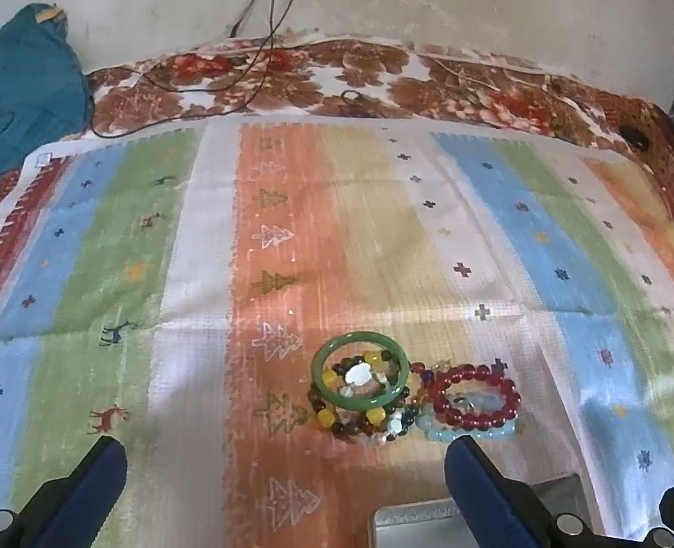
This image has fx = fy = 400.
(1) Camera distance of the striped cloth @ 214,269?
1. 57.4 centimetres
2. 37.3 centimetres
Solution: 2.
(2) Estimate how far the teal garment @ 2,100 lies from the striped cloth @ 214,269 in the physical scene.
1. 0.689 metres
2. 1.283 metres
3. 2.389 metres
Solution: 1.
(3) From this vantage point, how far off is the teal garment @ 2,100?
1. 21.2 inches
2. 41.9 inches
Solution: 1.
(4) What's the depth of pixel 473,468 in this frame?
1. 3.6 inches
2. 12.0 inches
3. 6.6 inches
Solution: 1.
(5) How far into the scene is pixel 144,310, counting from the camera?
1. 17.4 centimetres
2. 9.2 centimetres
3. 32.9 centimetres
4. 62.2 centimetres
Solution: 3.
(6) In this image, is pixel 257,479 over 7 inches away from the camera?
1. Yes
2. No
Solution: 1.
